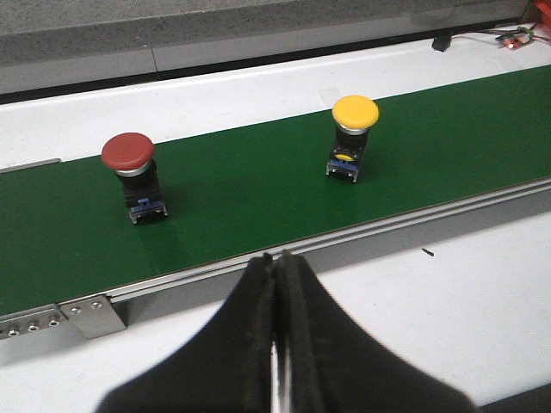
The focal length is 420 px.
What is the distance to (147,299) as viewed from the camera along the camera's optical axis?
1.288 ft

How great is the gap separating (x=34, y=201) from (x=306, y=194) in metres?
0.242

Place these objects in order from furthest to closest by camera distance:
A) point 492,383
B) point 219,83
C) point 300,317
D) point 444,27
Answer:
point 444,27, point 219,83, point 492,383, point 300,317

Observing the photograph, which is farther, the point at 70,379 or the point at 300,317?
the point at 70,379

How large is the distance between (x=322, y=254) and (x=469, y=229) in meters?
0.158

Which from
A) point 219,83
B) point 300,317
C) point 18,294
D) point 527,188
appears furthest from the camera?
point 219,83

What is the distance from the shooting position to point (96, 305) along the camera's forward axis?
329 mm

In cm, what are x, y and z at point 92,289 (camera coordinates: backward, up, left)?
(-32.6, -7.8, 14.1)

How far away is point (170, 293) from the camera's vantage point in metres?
0.397

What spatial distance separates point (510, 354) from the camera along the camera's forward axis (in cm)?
36.0

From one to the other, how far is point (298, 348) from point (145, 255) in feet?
0.952

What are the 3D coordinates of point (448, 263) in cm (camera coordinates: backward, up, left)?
(-41.6, -7.5, -16.9)

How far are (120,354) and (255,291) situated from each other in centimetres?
31.9

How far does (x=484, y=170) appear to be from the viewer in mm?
398

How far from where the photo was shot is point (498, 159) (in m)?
0.407

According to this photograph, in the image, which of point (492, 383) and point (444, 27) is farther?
point (444, 27)

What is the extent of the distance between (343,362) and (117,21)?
53.8cm

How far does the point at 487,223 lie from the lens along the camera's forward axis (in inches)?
17.55

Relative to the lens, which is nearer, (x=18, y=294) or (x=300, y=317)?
(x=300, y=317)

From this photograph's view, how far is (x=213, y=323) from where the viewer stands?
0.081 meters

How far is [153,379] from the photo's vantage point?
6.3cm

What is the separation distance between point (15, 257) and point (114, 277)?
8.5 cm

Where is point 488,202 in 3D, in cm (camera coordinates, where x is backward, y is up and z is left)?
(-39.3, -1.4, -19.6)
